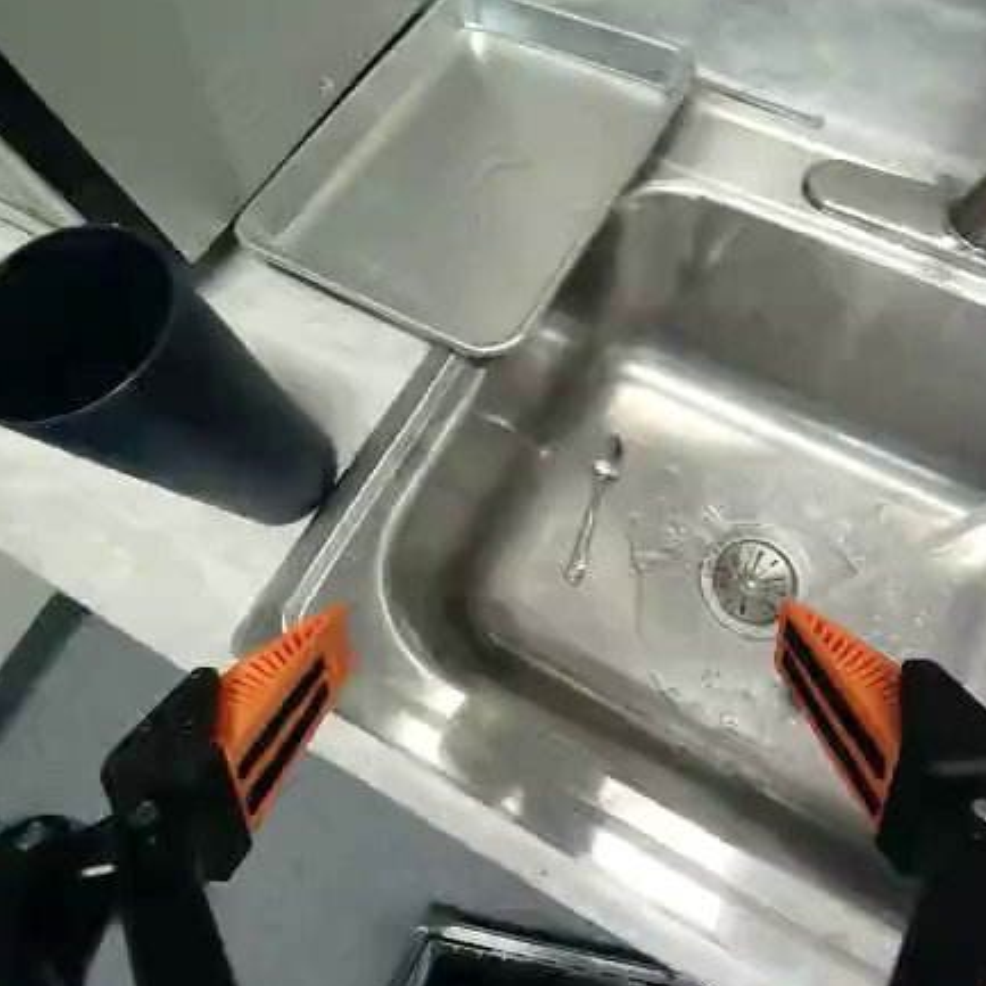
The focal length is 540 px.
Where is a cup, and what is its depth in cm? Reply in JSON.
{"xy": [151, 379], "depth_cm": 19.2}
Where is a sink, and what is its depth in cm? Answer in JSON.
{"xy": [720, 426], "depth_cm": 57.3}
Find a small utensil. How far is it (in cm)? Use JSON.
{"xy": [595, 511], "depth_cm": 56.0}
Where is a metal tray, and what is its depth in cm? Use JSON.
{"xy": [467, 171], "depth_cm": 42.7}
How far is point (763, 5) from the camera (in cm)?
40.2
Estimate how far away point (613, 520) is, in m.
0.558
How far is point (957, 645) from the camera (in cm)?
51.2
